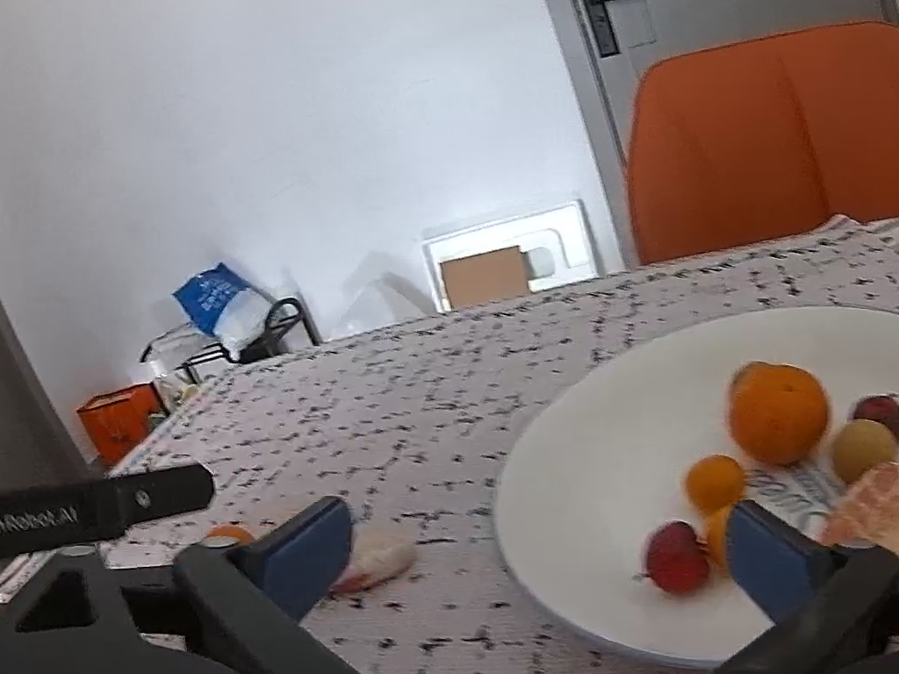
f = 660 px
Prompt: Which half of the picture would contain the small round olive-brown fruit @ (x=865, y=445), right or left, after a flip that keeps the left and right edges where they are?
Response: Right

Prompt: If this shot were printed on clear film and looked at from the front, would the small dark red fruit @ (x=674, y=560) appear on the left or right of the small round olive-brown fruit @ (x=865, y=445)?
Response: Left

